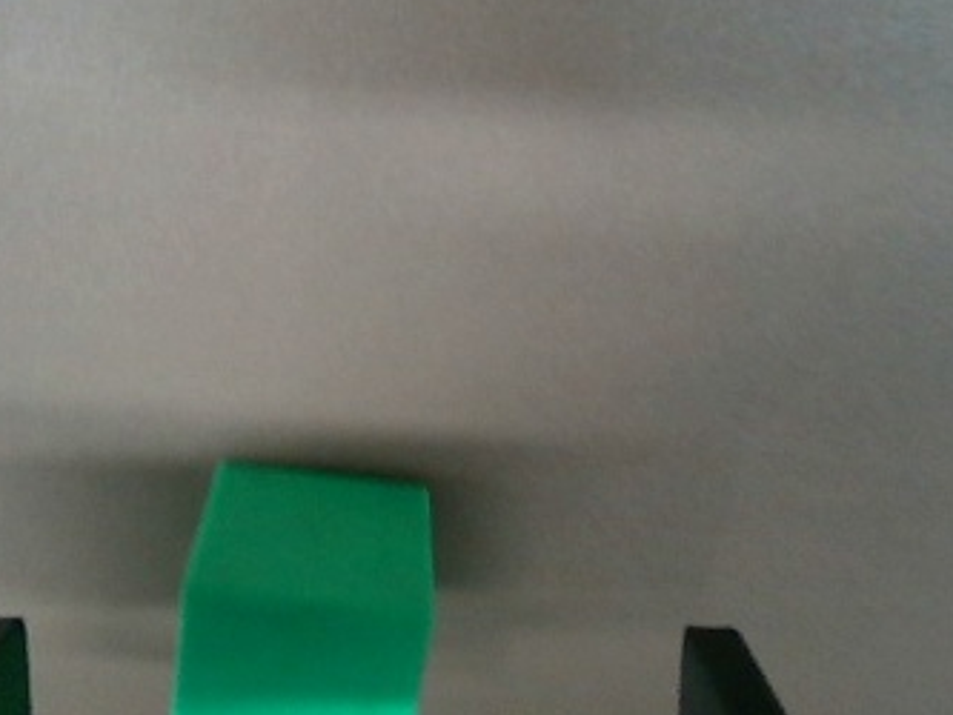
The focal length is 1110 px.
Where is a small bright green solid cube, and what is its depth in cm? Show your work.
Position in the image: (313, 584)
Endpoints: (182, 622), (427, 648)
Size in pixels = √((427 − 182)² + (648 − 622)²) = 246 px
True size ≈ 3.4 cm
Depth = focal length × true size / size in pixels = 1110 × 3.4 / 246 = 15.3 cm
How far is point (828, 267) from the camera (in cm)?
17.4
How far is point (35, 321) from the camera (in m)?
0.175
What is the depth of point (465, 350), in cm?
17.8
